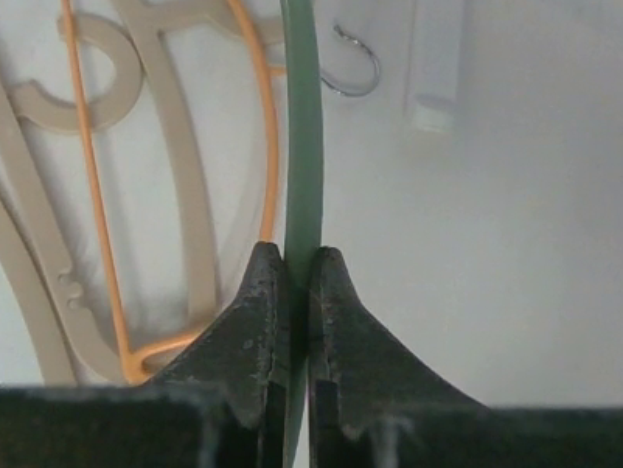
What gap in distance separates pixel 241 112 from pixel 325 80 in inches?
2.56

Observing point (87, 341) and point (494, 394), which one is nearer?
point (87, 341)

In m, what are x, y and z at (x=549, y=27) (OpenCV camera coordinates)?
(0.179, -0.156, 0.493)

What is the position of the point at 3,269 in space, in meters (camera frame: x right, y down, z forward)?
(-0.167, 0.019, 0.364)

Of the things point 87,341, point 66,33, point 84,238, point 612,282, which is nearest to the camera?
point 87,341

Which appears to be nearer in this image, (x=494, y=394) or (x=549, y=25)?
(x=494, y=394)

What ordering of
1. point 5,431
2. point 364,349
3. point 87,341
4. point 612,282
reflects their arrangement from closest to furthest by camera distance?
point 5,431 < point 364,349 < point 87,341 < point 612,282

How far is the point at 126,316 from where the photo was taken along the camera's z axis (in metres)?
0.375

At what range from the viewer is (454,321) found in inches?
16.40

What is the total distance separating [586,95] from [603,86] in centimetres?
1.8

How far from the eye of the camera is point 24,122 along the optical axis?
389 mm

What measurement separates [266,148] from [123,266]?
0.370ft

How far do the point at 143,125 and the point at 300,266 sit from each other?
30.3cm

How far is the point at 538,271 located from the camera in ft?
1.435

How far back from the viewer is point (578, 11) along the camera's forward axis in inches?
19.86

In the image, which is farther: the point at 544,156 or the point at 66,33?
the point at 544,156

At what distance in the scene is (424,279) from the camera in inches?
16.50

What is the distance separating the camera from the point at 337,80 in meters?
0.443

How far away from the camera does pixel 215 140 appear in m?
0.413

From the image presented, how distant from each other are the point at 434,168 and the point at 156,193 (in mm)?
179

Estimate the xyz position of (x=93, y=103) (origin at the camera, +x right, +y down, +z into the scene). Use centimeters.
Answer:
(-13.2, -7.9, 40.0)

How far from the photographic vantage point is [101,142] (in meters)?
0.397

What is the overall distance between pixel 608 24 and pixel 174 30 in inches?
13.02
